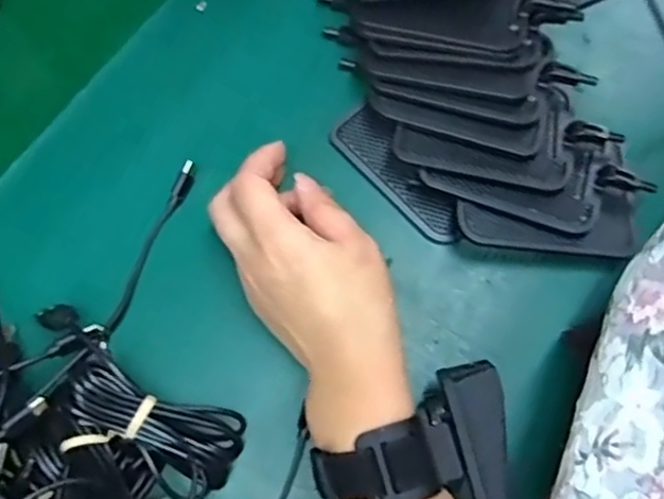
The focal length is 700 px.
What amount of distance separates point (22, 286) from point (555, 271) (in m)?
0.304

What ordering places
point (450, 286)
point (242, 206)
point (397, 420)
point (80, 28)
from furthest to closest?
point (80, 28) > point (450, 286) > point (242, 206) > point (397, 420)

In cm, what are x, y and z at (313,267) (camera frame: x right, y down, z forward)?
(-0.8, 0.8, 32.0)

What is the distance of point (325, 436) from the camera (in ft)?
1.040

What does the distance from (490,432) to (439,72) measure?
0.199 metres

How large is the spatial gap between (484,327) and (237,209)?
14.9 centimetres

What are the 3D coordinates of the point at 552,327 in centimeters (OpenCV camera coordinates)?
(12.0, 4.3, 38.2)

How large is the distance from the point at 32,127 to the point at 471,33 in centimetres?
32.2

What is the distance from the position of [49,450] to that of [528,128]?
305 millimetres

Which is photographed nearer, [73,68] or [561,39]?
[561,39]

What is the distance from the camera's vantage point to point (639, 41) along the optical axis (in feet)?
1.415

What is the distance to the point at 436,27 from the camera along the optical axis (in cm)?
40.1

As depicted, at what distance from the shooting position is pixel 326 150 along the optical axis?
0.408m

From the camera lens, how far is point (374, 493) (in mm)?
296

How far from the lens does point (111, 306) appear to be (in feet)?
1.332

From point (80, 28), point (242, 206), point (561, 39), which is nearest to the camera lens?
point (242, 206)

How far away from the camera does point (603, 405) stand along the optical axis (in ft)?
0.878

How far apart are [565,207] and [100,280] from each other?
269 mm

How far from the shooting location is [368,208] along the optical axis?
404mm

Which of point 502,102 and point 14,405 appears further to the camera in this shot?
point 502,102

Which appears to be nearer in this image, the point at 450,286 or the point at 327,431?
the point at 327,431

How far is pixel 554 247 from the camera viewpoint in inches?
14.96

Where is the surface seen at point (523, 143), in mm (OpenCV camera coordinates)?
(107, -59, 391)
